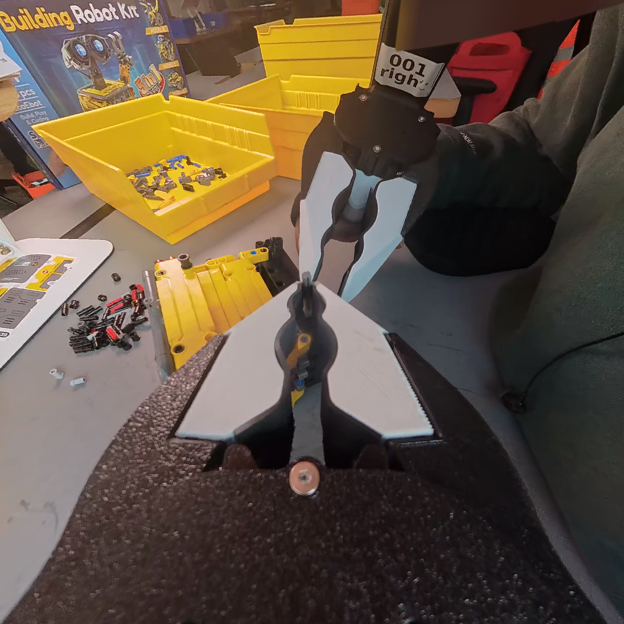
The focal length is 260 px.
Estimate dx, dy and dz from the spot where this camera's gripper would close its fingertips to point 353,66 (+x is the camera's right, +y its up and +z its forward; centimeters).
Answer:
(8.8, 51.3, 40.9)

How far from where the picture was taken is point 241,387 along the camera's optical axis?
0.076 m

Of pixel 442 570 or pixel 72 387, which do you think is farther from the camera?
pixel 72 387

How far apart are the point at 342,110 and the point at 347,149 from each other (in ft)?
0.084

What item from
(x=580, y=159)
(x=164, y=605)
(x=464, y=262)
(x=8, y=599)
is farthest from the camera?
(x=464, y=262)

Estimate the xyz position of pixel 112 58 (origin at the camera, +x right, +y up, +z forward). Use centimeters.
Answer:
(-34.2, 43.7, 45.0)

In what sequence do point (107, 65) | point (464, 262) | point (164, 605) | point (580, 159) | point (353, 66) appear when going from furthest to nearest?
point (353, 66) > point (107, 65) > point (464, 262) > point (580, 159) > point (164, 605)

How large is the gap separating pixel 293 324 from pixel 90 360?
0.248m

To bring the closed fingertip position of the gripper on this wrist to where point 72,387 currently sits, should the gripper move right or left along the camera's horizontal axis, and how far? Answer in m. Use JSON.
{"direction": "left", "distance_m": 0.208}

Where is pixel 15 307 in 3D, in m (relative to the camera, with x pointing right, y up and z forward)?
(-0.318, 0.004, 0.280)

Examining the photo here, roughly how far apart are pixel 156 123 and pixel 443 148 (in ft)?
1.700

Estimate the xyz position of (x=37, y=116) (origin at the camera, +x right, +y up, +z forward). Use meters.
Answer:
(-0.435, 0.310, 0.414)

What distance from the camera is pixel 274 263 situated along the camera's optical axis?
8.15 inches

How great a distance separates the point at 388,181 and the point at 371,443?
16.7cm

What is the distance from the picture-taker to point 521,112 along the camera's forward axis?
0.947ft

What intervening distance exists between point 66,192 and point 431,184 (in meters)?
0.620

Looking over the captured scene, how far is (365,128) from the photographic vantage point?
179 millimetres

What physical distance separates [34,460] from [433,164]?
35.5 centimetres

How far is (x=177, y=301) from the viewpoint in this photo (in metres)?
0.155

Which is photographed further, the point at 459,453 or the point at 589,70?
the point at 589,70

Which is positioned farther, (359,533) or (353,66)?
(353,66)

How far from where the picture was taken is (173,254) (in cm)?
34.1

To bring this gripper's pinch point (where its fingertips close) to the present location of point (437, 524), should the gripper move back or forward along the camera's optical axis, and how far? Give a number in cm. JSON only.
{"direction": "back", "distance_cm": 10.7}

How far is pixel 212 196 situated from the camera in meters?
0.343

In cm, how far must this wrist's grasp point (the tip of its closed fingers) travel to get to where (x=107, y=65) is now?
61.4

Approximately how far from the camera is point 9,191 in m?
1.887

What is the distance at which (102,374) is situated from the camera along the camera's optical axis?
0.768 feet
